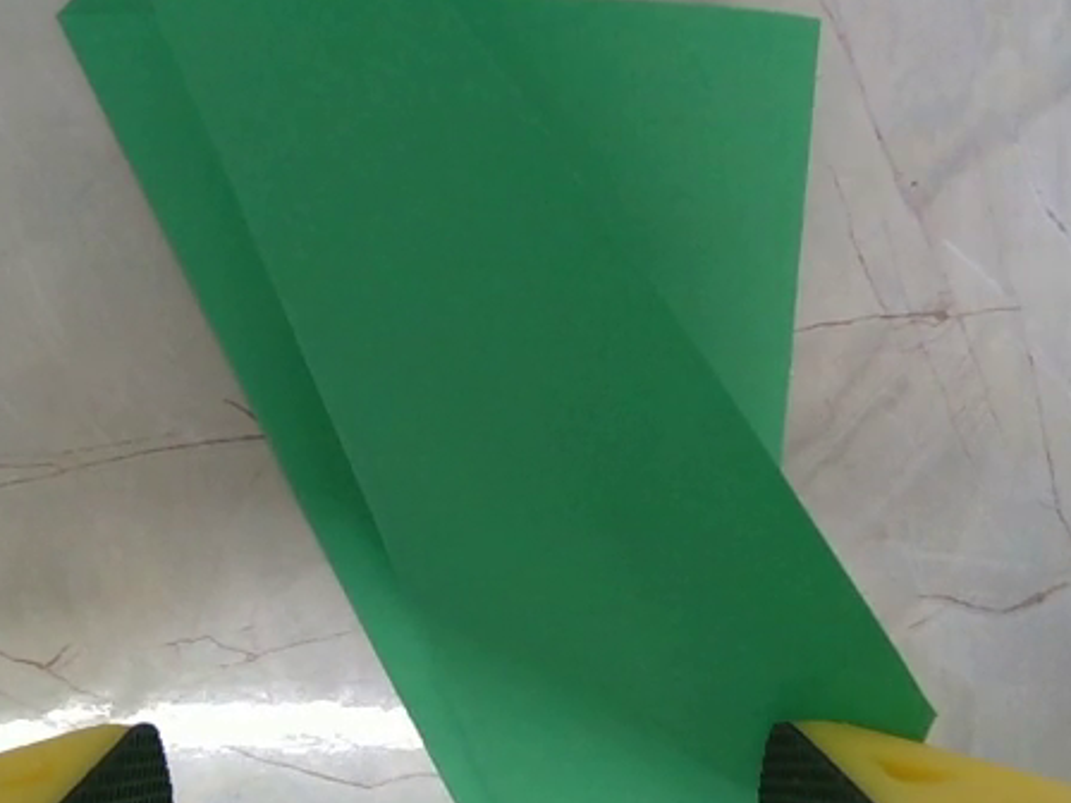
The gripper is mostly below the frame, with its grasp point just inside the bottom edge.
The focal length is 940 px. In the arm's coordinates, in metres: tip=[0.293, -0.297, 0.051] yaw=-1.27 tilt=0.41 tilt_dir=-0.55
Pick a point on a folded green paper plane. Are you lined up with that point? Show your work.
Folded green paper plane: at (493, 366)
Where the gripper would land: (384, 642)
Offset right in the picture ~ 0.007 m
Offset up in the picture ~ 0.039 m
Picture right, in the arm's axes = (cos(yaw), sin(yaw)) = (cos(-1.27), sin(-1.27)) = (0.296, -0.955)
Picture up, in the arm's axes = (-sin(yaw), cos(yaw)) = (0.955, 0.296)
Move = offset right * picture right + offset up * picture up = 0.007 * (0.296, -0.955) + 0.039 * (0.955, 0.296) = (0.039, 0.005) m
Target = tip + move = (0.293, -0.297) + (0.039, 0.005) = (0.332, -0.292) m
Distance to move = sqrt(0.039**2 + 0.005**2) = 0.039 m
Lined up (within 0.02 m)? 0.039 >= 0.02, so no
